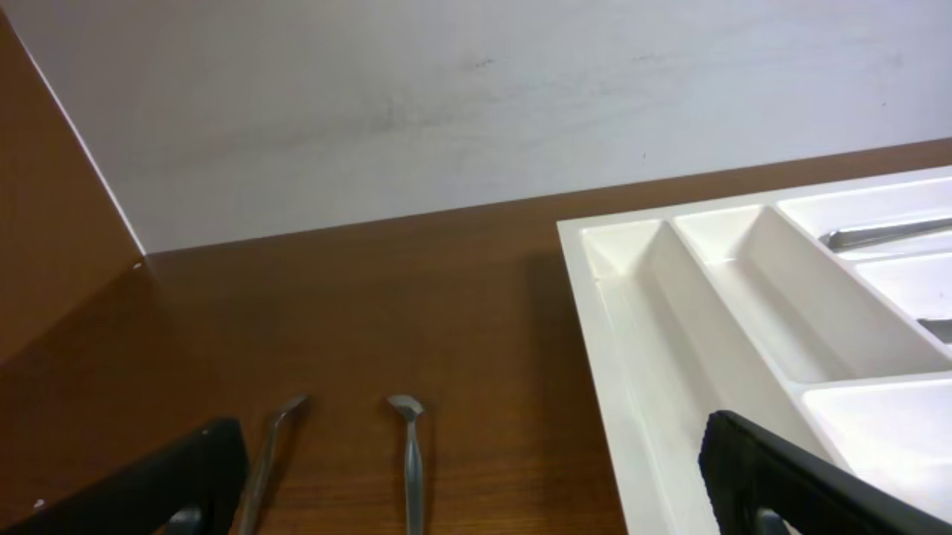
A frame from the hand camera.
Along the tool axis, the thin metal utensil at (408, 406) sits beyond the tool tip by 7.3 inches.
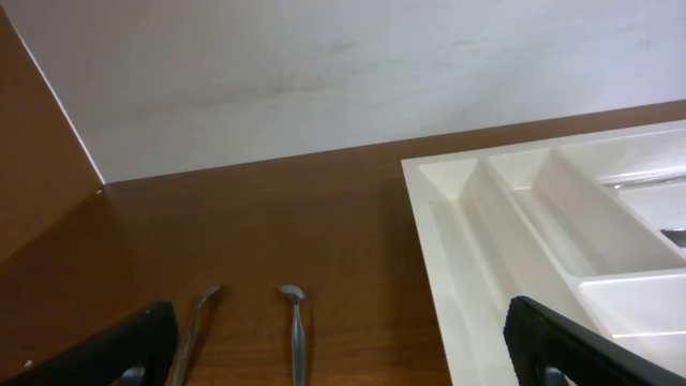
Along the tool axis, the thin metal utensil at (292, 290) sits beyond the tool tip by 7.5 inches.
